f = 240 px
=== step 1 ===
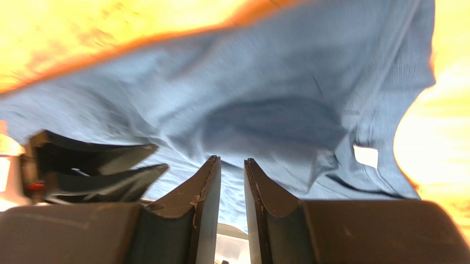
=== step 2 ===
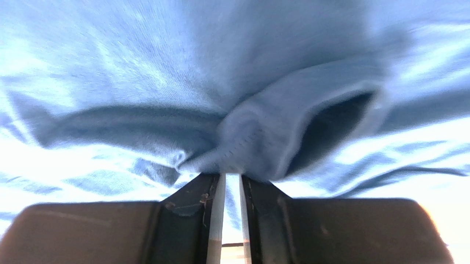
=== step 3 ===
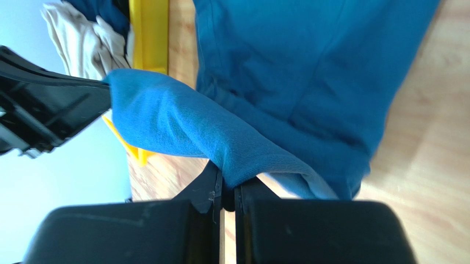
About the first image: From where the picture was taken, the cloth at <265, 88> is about 176 millimetres away.
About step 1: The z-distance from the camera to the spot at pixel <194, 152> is 240 millimetres.
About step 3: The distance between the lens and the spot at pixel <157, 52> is 384 millimetres.
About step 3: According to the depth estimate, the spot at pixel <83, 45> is 350 millimetres from the camera.
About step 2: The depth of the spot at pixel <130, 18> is 77 millimetres.
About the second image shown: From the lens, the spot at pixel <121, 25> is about 79 millimetres away.
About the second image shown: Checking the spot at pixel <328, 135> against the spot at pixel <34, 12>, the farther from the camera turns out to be the spot at pixel <328, 135>.
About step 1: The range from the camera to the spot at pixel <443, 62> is 124 millimetres.
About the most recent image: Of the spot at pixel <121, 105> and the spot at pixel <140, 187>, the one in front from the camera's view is the spot at pixel <121, 105>.
